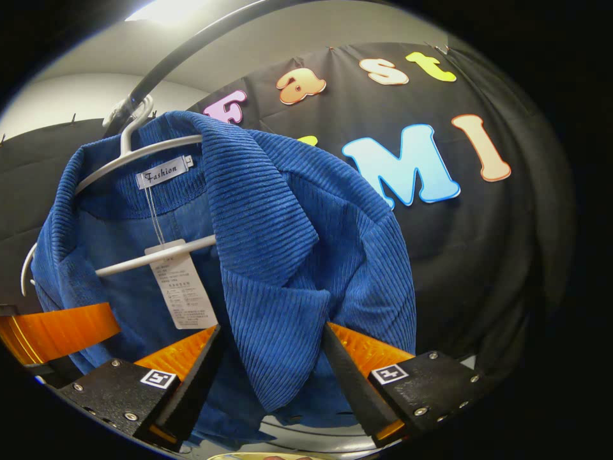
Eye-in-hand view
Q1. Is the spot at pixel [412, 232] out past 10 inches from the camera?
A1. yep

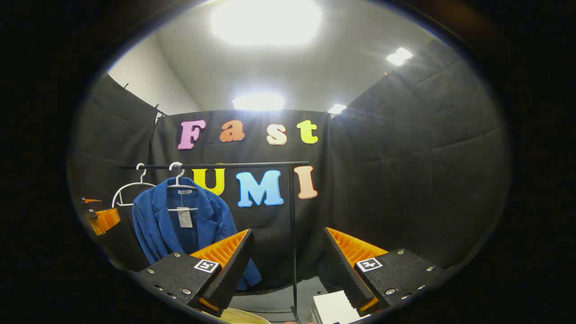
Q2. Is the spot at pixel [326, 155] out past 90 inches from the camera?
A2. nope

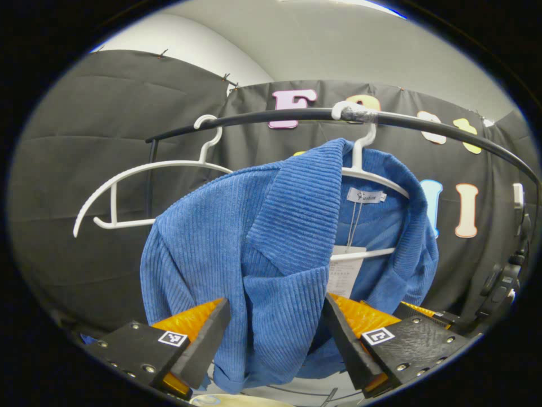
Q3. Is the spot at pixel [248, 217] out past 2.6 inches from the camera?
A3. yep

